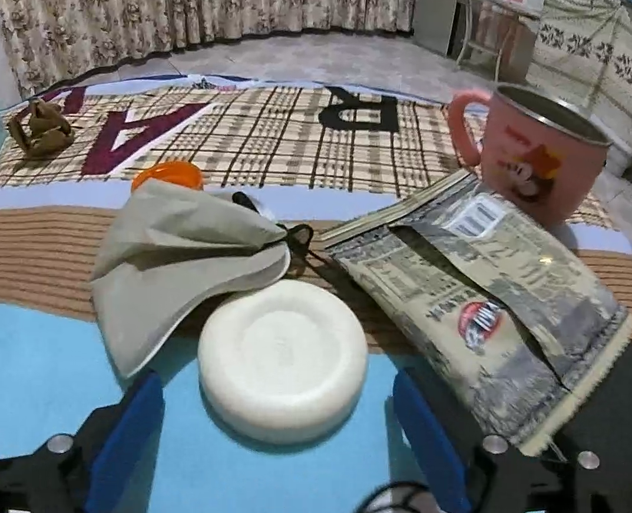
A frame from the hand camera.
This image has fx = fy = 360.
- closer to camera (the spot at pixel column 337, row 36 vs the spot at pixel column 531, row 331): spot at pixel column 531, row 331
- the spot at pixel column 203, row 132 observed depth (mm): 239
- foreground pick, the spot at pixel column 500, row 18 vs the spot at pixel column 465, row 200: spot at pixel column 465, row 200
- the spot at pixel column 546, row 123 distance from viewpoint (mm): 145
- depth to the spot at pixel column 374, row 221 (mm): 169
